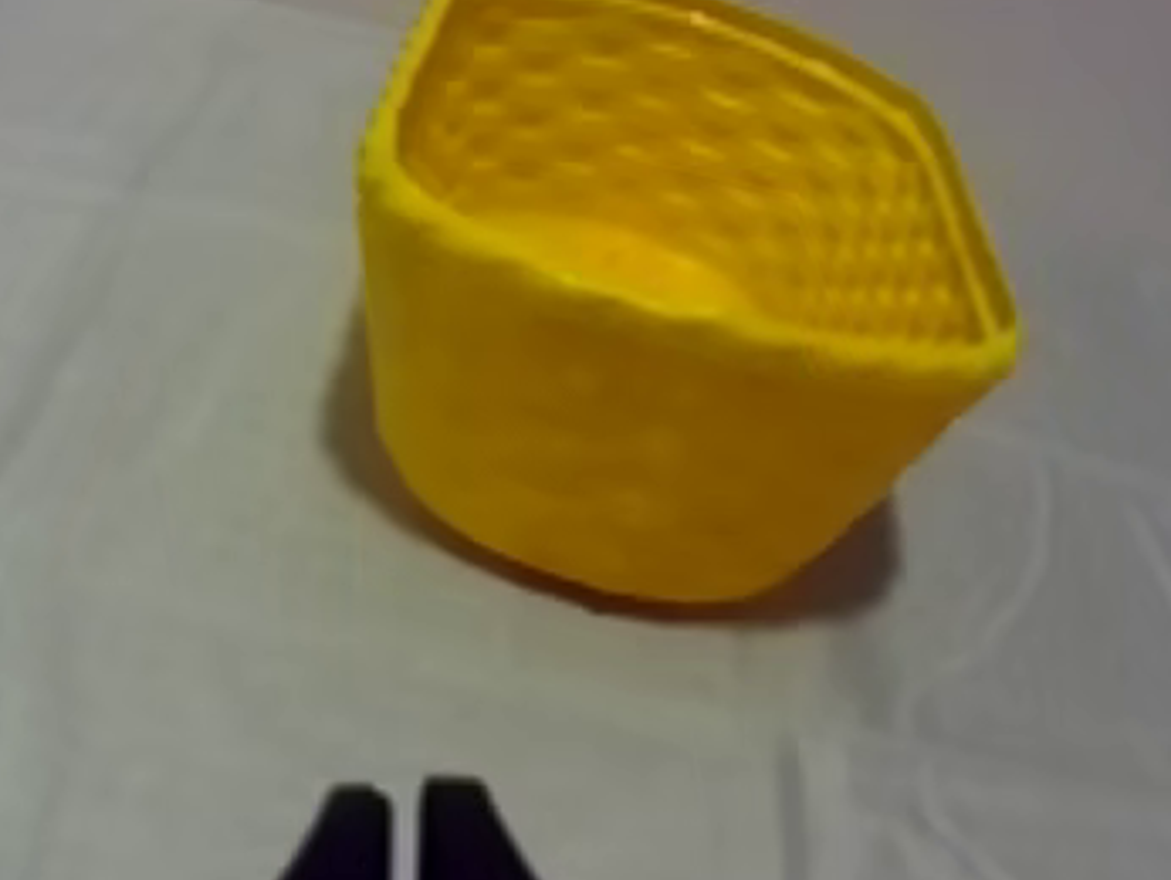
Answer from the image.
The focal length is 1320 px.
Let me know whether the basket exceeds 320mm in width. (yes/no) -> No
